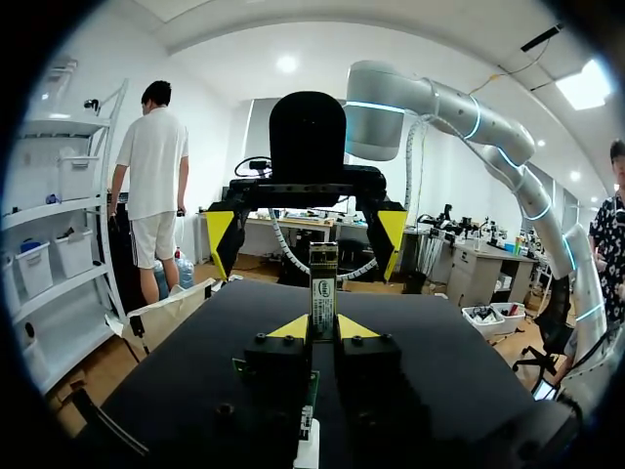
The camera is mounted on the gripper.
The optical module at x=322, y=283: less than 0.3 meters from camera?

Yes.

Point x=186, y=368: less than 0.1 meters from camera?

No.

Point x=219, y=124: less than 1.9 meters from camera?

No.

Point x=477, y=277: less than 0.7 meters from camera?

No.

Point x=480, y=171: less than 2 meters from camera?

No.

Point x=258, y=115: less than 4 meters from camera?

Yes.

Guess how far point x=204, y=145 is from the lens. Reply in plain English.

Depth: 2.25 meters.

